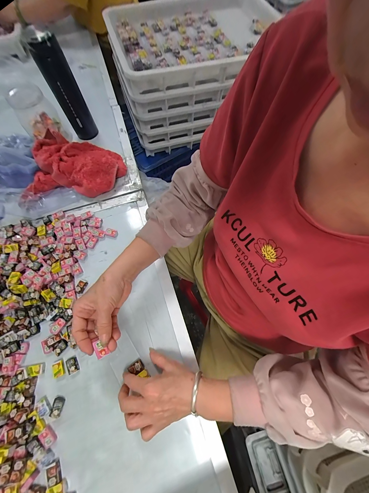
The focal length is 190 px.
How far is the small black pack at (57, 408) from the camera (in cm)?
33.1
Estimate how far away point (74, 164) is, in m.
0.474
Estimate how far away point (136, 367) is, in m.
0.347
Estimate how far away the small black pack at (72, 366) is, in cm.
35.7
